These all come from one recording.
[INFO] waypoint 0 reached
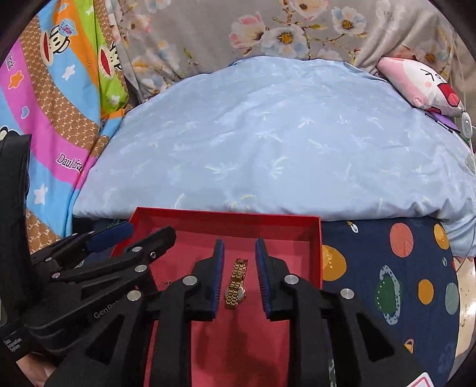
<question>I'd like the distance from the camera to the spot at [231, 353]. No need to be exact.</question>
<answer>6 inches</answer>
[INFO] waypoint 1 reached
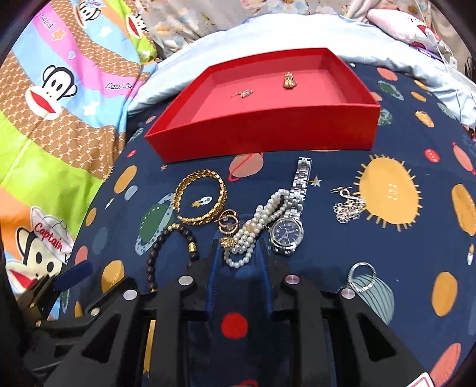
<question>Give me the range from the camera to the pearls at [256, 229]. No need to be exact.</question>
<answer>5 inches</answer>
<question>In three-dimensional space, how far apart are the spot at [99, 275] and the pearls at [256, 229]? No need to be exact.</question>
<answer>8 inches</answer>
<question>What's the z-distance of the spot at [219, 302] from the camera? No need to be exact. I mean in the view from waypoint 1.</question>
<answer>5 inches</answer>
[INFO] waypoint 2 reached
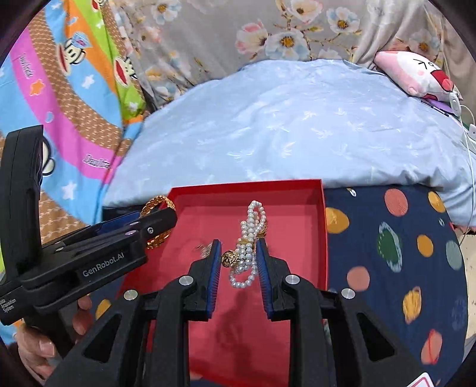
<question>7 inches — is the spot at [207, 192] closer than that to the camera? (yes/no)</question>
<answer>no</answer>
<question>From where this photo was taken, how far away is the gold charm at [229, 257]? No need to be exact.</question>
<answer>5 inches</answer>
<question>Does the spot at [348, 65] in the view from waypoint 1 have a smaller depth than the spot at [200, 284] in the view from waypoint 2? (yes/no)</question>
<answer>no</answer>
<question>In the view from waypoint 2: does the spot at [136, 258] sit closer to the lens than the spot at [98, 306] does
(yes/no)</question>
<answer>yes</answer>
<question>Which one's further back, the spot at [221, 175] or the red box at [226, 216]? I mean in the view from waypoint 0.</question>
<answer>the spot at [221, 175]</answer>
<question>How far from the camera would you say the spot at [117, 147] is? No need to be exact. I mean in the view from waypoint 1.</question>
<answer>15 inches</answer>
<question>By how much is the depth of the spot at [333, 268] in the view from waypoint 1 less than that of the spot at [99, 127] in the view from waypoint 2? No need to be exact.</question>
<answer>15 inches</answer>
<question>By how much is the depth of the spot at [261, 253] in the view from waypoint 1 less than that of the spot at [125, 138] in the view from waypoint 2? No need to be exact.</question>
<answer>18 inches</answer>
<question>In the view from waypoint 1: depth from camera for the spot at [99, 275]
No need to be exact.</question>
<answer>7 inches</answer>
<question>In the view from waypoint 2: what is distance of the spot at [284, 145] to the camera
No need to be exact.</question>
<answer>13 inches</answer>
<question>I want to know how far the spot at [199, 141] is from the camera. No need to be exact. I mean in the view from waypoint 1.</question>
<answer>7 inches</answer>
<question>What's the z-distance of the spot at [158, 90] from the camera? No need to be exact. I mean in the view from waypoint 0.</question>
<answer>33 inches</answer>
